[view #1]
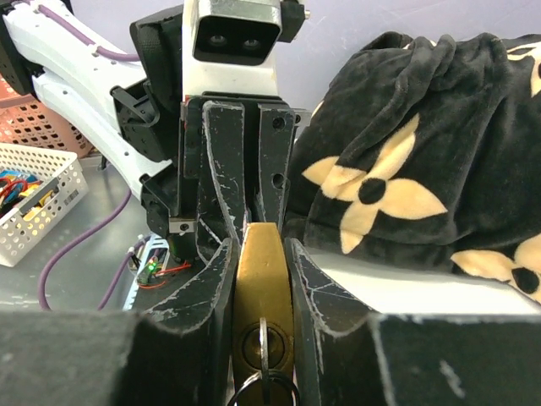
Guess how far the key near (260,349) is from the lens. The distance from the camera to the key near (260,349) is 9.2 centimeters.
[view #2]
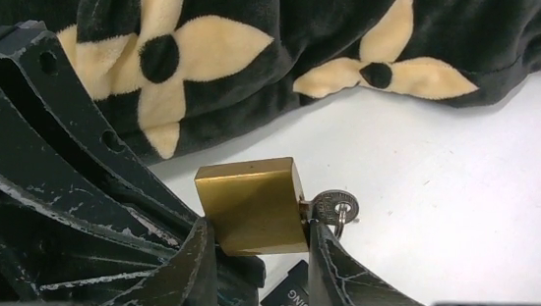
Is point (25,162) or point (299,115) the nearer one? Depth-wise, of point (25,162) and point (299,115), the nearer is point (25,162).
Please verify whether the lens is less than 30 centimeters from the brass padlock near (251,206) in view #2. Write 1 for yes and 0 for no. 1
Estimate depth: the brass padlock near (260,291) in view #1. Seen from the camera, the brass padlock near (260,291) in view #1 lies at a depth of 10.0 centimeters.
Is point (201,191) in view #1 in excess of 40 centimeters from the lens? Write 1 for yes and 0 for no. 0
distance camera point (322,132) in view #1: Point (322,132) in view #1 sits 46.7 centimeters from the camera.
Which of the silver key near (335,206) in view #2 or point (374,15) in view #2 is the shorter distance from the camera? The silver key near (335,206) in view #2 and point (374,15) in view #2 differ in depth, and the closer of them is the silver key near (335,206) in view #2.
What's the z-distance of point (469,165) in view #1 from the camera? The picture puts point (469,165) in view #1 at a depth of 37.4 centimeters.
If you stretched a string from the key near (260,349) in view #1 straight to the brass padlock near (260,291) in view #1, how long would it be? The straight-line distance between the key near (260,349) in view #1 and the brass padlock near (260,291) in view #1 is 1.5 centimeters.
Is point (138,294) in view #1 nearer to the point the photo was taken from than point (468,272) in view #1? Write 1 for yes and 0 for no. 0
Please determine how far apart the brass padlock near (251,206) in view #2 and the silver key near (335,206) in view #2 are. The straight-line distance between the brass padlock near (251,206) in view #2 and the silver key near (335,206) in view #2 is 3.0 centimeters.
